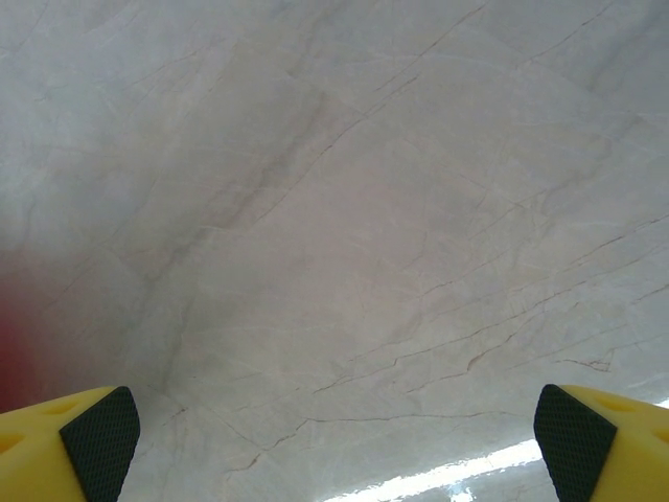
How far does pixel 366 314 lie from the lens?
0.209 metres

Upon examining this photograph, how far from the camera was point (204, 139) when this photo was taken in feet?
0.763

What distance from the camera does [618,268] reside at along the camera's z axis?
172 millimetres

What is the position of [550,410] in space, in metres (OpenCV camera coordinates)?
(0.048, 0.034, 0.088)

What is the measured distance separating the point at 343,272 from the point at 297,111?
0.286ft

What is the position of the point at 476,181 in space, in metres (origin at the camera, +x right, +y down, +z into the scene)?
(0.067, -0.033, 0.188)

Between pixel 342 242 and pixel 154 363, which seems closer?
pixel 342 242

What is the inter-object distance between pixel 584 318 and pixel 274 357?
15.4 cm

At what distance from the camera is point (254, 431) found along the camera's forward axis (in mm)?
236

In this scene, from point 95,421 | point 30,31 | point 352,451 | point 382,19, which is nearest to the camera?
point 95,421

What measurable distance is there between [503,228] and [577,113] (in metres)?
0.057

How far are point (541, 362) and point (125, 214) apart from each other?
245 mm

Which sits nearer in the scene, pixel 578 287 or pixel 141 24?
pixel 578 287

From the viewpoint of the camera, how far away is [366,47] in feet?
0.655

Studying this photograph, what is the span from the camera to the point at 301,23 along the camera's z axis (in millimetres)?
209

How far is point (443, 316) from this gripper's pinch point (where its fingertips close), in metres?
0.117

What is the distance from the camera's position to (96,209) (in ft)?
0.860

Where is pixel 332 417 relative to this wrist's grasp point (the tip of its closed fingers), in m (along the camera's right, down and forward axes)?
(0.000, 0.054, 0.127)

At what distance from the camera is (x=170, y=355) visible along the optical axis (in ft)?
0.826

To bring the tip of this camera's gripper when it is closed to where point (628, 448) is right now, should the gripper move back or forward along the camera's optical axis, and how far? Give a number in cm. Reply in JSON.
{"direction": "back", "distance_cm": 2.7}

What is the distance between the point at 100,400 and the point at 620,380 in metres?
0.197

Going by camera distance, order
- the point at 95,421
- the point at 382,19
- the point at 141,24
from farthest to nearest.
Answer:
1. the point at 141,24
2. the point at 382,19
3. the point at 95,421

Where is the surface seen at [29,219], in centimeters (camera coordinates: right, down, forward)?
(-20.8, -2.3, 28.2)

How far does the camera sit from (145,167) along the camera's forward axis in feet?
0.812

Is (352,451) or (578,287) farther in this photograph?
(352,451)

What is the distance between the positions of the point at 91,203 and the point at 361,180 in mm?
179

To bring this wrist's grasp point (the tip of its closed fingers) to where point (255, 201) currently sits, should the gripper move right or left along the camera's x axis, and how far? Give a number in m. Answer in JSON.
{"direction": "left", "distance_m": 0.042}
